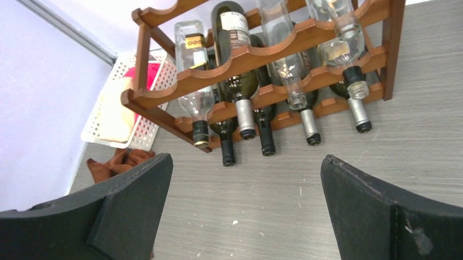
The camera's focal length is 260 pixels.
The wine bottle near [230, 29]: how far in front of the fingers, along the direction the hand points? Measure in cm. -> 37.5 cm
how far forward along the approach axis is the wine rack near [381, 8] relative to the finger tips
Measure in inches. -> 9.3 in
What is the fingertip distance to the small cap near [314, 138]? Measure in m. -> 0.379 m
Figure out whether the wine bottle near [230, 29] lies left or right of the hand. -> left
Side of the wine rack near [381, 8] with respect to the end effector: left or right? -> right
